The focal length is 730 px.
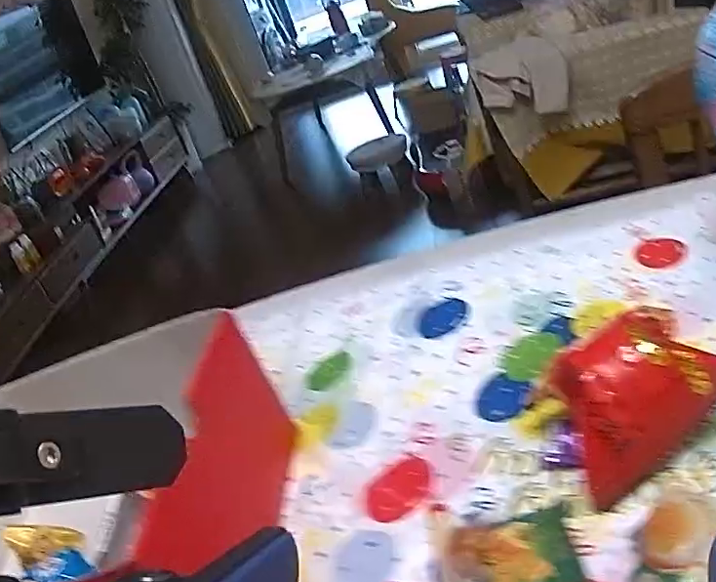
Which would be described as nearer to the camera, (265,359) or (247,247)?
(265,359)

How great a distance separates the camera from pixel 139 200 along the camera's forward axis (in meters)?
3.87

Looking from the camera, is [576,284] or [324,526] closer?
[324,526]

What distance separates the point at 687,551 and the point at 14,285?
3.04m

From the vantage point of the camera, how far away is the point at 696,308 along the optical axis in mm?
444

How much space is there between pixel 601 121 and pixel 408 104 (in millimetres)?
1396

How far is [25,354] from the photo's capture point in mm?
2848

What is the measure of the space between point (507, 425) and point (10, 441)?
33.9 centimetres

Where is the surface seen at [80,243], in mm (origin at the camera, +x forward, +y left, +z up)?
(3242, 1309, 240)

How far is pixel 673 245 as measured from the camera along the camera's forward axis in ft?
1.71

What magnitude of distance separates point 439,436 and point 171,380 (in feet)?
0.63

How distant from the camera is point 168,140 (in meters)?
4.34

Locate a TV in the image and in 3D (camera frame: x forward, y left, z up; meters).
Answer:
(25,69), at (3.515, 1.828, 1.199)

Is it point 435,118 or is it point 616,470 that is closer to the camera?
point 616,470

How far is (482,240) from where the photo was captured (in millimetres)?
645

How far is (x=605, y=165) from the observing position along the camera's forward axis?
79.71 inches

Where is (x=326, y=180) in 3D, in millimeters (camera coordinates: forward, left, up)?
(3451, 160, 525)

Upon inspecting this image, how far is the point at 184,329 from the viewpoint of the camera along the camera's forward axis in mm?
475
